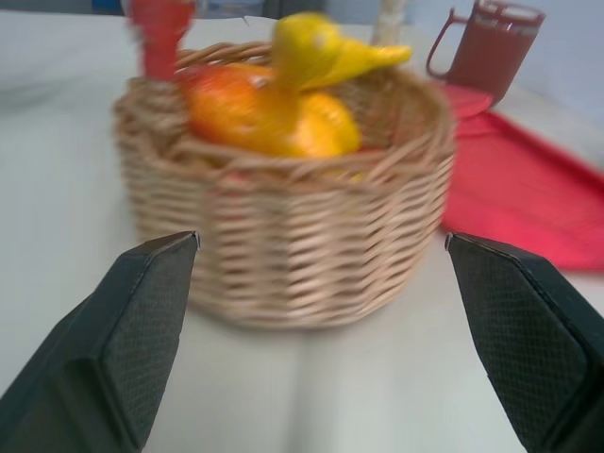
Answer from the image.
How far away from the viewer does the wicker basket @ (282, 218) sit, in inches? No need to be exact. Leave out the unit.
6

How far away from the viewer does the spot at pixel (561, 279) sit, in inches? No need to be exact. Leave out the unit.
3

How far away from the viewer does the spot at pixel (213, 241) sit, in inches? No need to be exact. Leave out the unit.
7

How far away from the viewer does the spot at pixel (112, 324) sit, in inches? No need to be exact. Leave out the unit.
2

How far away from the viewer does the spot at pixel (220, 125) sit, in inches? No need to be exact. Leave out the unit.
7

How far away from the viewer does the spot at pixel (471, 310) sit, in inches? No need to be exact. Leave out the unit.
3

